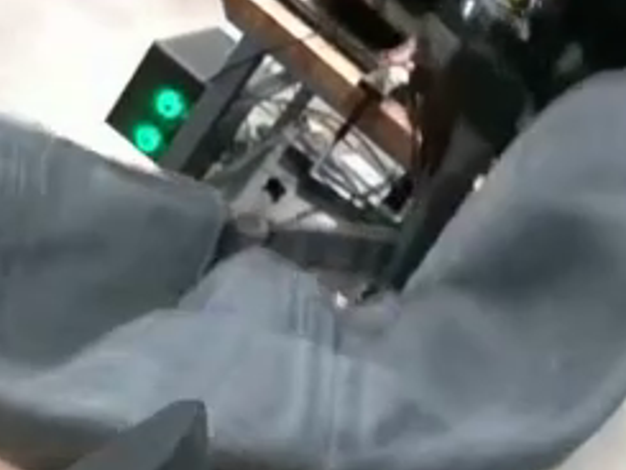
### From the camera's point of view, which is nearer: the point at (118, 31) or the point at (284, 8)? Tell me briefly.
The point at (284, 8) is closer.

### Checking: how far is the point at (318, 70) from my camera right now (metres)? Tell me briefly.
About 1.91m.

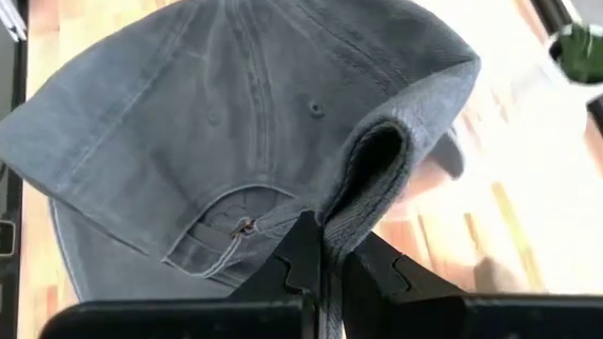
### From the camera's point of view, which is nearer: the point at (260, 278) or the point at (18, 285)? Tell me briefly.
The point at (260, 278) is closer.

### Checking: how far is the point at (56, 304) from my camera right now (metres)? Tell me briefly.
About 0.41m.

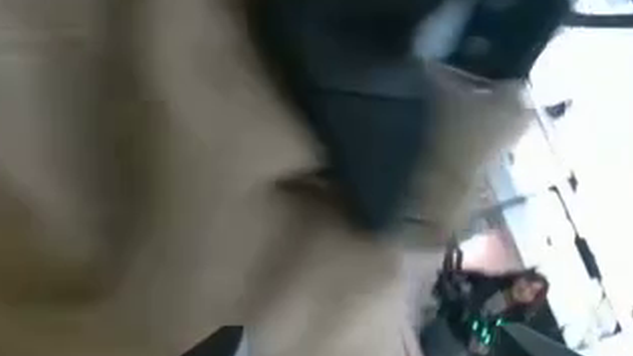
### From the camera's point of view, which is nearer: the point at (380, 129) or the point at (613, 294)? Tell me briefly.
The point at (380, 129) is closer.

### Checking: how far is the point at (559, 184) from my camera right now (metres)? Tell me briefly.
About 3.55m.

